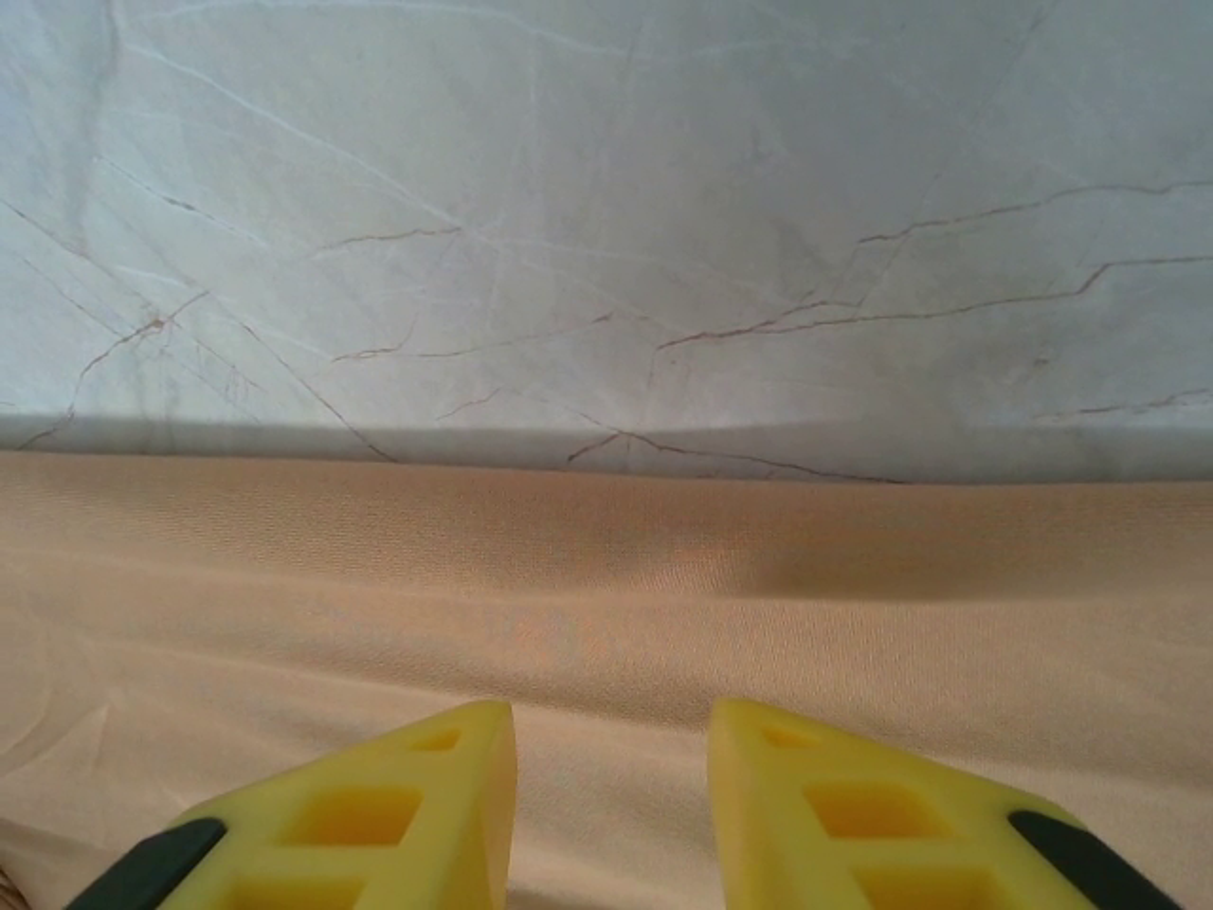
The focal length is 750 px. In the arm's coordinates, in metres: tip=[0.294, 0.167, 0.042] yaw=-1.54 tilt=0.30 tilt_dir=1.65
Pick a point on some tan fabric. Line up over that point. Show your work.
Tan fabric: pixel (217, 624)
Going straight down, the gripper lands at: (666, 588)
Offset right in the picture ≈ -0.100 m
Offset up in the picture ≈ -0.032 m
Picture right, in the arm's axes = (cos(yaw), sin(yaw)) = (cos(-1.54), sin(-1.54)) = (0.031, -1.000)
Picture up, in the arm's axes = (-sin(yaw), cos(yaw)) = (1.000, 0.031)
Move = offset right * picture right + offset up * picture up = -0.100 * (0.031, -1.000) + (-0.032) * (1.000, 0.031) = (-0.035, 0.099) m
Target = tip + move = (0.294, 0.167) + (-0.035, 0.099) = (0.259, 0.266) m
Distance to move = sqrt((-0.035)^2 + 0.099^2) = 0.105 m
Lined up before the move (within 0.02 m)? 0.105 >= 0.02, so no
